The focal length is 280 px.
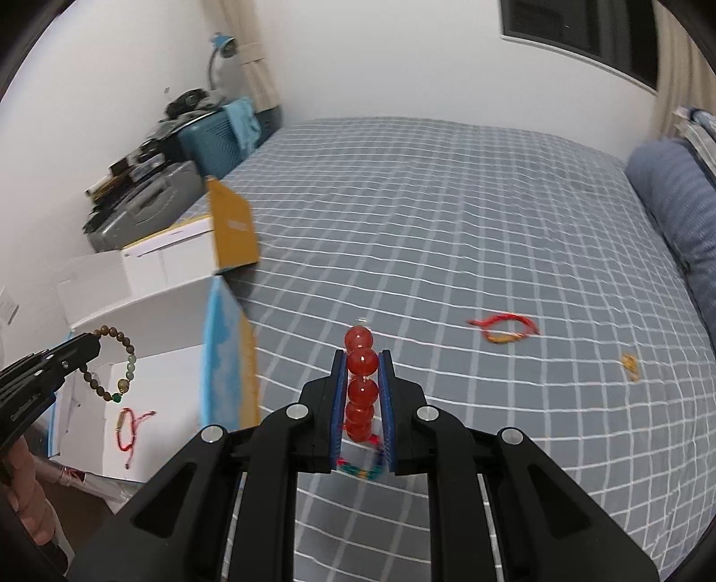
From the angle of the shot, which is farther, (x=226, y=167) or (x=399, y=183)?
(x=226, y=167)

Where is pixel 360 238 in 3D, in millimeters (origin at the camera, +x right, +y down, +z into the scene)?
(-10, -102, 518)

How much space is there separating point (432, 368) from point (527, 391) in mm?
124

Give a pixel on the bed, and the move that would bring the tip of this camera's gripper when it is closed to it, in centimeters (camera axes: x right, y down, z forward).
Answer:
(447, 233), offset (15.7, -14.9, 37.7)

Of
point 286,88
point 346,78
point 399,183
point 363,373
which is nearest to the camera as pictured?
point 363,373

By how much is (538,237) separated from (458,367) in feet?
1.19

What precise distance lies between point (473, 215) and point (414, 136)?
1.552ft

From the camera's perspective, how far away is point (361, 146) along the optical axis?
32.90 inches

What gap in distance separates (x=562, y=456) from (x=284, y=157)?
1078 mm

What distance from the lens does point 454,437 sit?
63mm

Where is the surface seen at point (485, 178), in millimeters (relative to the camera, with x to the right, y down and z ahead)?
(326, -309, 654)

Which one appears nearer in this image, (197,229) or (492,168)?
(197,229)

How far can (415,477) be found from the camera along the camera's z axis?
0.23 meters

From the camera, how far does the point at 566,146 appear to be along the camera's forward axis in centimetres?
69.6

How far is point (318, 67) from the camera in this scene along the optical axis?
33.63 inches

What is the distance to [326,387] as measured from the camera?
0.288 ft

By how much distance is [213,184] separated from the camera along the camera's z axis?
288 mm

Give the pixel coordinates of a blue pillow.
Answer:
[680,210]

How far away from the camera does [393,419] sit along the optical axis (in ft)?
0.25
